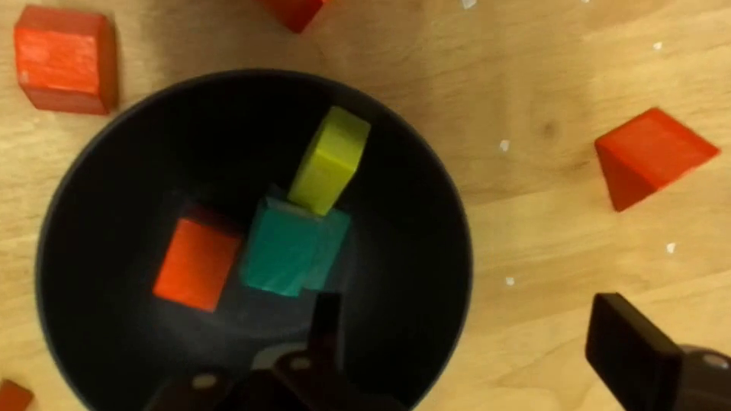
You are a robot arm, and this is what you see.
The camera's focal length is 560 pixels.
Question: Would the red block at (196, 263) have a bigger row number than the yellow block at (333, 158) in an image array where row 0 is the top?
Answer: yes

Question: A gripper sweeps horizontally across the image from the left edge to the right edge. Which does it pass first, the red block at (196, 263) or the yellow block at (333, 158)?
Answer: the red block

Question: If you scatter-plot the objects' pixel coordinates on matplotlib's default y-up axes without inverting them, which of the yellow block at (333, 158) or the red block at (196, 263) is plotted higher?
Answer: the red block

